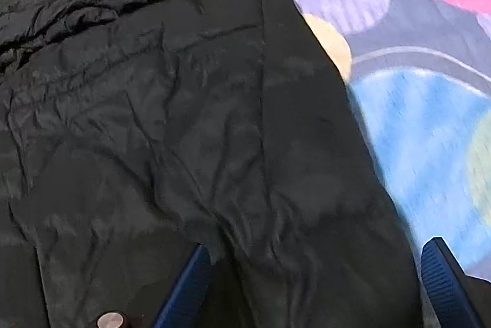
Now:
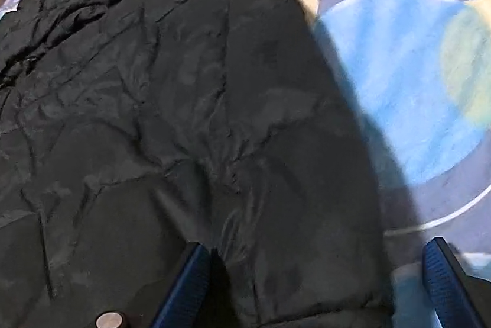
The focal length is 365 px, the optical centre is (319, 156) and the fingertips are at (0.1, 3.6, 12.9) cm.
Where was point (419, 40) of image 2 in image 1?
[449, 134]
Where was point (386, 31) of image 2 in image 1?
[417, 117]
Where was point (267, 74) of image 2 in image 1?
[318, 158]
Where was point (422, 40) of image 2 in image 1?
[452, 135]
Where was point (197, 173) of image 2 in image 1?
[221, 239]
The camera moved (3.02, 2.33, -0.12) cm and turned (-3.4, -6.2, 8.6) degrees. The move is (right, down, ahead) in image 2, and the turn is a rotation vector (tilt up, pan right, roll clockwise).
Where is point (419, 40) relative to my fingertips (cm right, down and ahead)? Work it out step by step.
Same point in image 1: (449, 134)
Lens distortion: small
Without the rotation = (449, 134) rotated by (3.4, 6.2, -8.6) degrees = (490, 87)
Shift in x = 490 − 419 = 71 px
Pixels from centre = 490 − 319 = 171 px
Depth = (focal length × move right − pixels from centre × move ahead) / shift = (365 × 3.02 − 171 × (-0.12)) / 71 = (1102.3 − (-20.52)) / 71 = 1122.82 / 71 = 15.8 cm
Right of the camera ≈ 4.6 cm
Down from the camera ≈ -5.3 cm
From the fingertips = (right, down, depth) − fingertips = (4.6, -5.3, 15.8) − (0.1, 3.6, 12.9) = (4.5, -8.9, 2.9) cm
Is that point where the fingertips would close? no
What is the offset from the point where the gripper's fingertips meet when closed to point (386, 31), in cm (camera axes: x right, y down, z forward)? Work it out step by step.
Same point in image 1: (417, 117)
Lens distortion: small
Without the rotation = (417, 117) rotated by (3.4, 6.2, -8.6) degrees = (453, 75)
Shift in x = 453 − 386 = 67 px
Pixels from centre = 453 − 319 = 134 px
Depth = (focal length × move right − pixels from centre × move ahead) / shift = (365 × 3.02 − 134 × (-0.12)) / 67 = (1102.3 − (-16.08)) / 67 = 1118.38 / 67 = 16.7 cm
Right of the camera ≈ 3.2 cm
Down from the camera ≈ -6.0 cm
From the fingertips = (right, down, depth) − fingertips = (3.2, -6.0, 16.7) − (0.1, 3.6, 12.9) = (3.1, -9.6, 3.8) cm
Is that point where the fingertips would close? no
